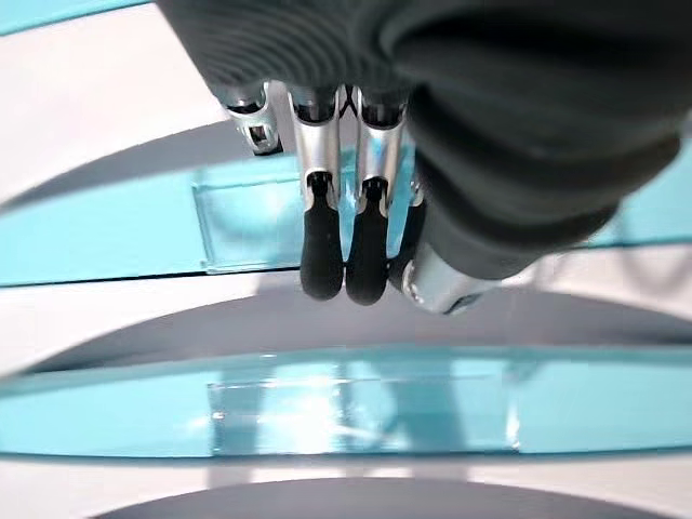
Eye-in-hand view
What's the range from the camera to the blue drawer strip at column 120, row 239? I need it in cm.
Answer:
11.2 cm or so.
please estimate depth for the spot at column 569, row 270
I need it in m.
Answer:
Somewhere near 0.095 m.
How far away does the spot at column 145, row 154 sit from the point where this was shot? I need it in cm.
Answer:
Around 11.3 cm.
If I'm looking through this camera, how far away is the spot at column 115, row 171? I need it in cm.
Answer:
I'd estimate 11.4 cm.
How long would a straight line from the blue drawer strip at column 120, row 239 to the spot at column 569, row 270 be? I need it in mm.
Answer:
Around 140 mm, point to point.
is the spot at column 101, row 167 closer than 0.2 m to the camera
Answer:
Yes
